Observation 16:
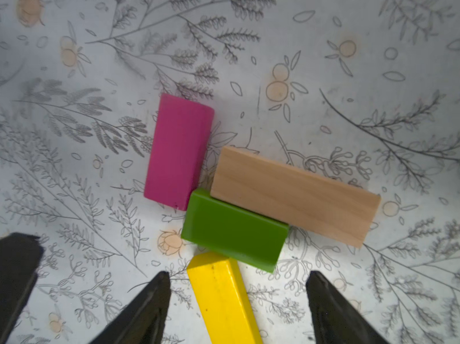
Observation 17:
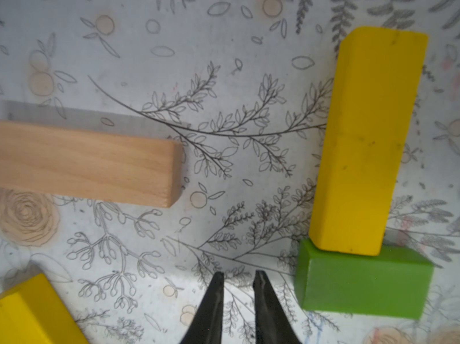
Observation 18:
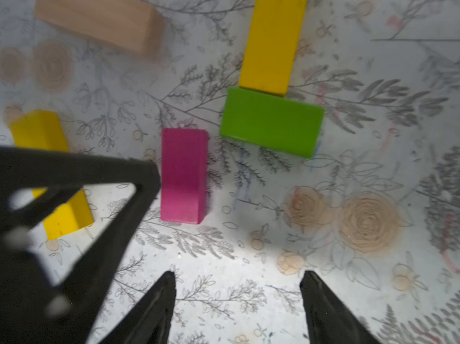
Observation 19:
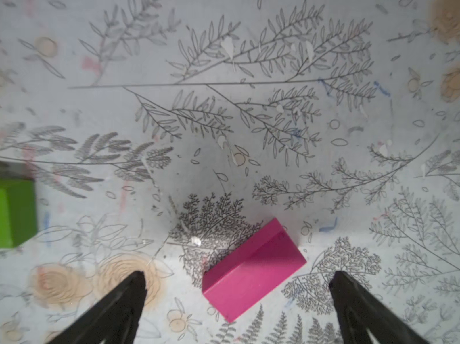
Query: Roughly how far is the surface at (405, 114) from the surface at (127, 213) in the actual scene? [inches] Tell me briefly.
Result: roughly 7 inches
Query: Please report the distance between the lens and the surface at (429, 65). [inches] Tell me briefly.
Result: Around 4 inches.
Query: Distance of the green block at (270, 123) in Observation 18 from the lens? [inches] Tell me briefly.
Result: 5 inches from the camera.
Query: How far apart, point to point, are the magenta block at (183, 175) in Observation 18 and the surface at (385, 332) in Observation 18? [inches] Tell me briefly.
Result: Around 7 inches, point to point.
